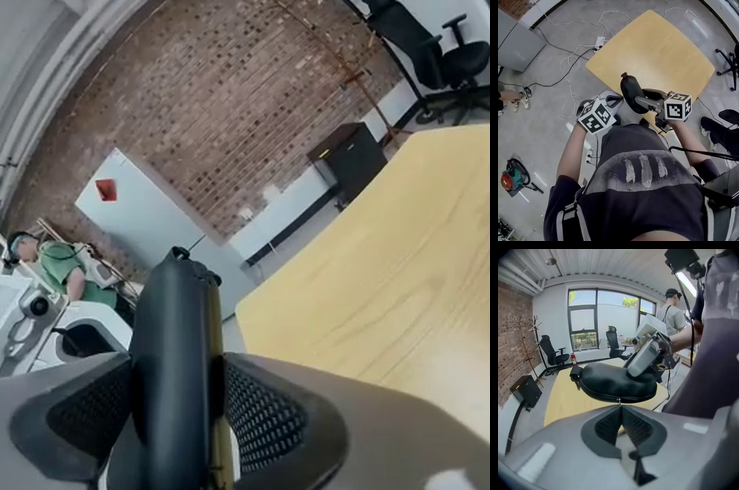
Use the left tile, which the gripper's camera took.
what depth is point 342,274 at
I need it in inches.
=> Approximately 13.3 inches
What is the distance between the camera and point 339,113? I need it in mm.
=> Approximately 1834 millimetres
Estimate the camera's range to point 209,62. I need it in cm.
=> Approximately 150.9 centimetres
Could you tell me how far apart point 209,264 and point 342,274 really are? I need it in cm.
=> Approximately 122.3 centimetres
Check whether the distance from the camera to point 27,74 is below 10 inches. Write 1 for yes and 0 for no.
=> 0
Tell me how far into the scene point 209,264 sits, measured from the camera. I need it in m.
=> Approximately 1.486 metres
